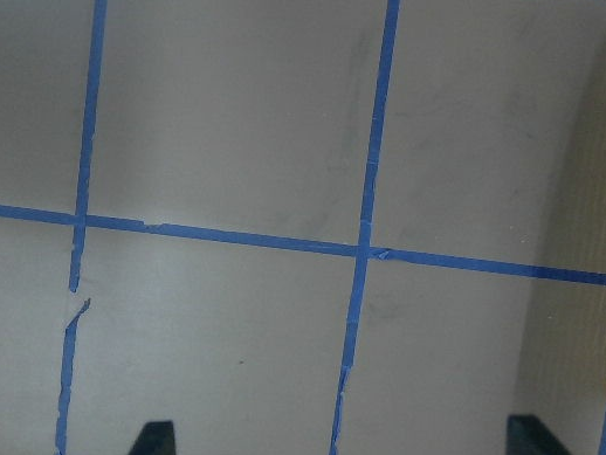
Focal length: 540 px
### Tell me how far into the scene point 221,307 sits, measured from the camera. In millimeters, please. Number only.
474

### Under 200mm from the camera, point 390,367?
No.

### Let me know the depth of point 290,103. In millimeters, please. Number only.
459

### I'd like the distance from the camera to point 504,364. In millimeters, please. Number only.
476

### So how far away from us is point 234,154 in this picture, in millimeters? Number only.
463

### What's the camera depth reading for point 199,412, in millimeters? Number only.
482

